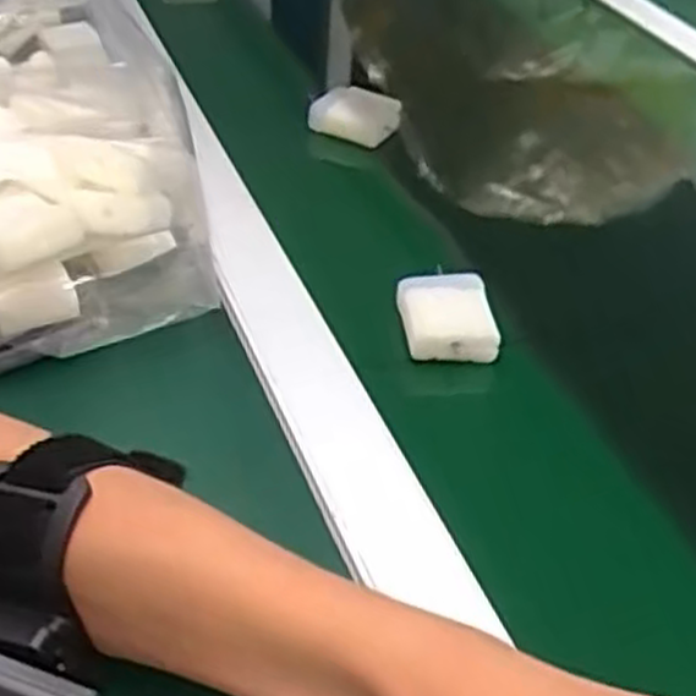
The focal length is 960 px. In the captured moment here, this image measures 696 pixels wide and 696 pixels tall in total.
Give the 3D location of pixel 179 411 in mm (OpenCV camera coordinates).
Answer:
(-77, 30, 439)

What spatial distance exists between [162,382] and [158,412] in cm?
1.4

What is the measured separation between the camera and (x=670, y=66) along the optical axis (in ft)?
3.562

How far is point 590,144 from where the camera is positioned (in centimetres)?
113.0

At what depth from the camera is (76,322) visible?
1.442ft

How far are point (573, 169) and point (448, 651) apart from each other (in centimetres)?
96.2

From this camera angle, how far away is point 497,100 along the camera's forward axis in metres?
1.089

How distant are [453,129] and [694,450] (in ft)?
1.503

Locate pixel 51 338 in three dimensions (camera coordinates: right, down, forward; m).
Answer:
(-0.131, -0.004, 0.430)

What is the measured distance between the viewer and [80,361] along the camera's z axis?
434mm

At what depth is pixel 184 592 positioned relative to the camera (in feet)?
0.866

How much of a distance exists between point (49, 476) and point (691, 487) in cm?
93.4

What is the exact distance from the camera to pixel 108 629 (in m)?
0.284

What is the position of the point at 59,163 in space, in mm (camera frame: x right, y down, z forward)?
(-133, -84, 453)

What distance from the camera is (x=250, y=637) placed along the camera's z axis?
25.7 cm

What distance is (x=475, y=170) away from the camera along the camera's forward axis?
3.766ft
